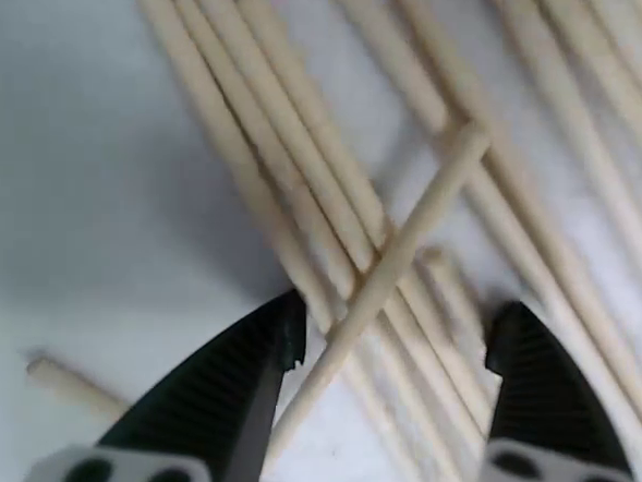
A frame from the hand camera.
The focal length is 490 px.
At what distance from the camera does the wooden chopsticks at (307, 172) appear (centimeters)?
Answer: 10.6
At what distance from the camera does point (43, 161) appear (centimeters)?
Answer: 10.7
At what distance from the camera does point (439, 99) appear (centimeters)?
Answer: 10.2
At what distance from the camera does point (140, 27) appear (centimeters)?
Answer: 9.6
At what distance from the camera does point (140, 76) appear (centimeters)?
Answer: 9.9
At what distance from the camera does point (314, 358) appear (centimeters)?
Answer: 13.2
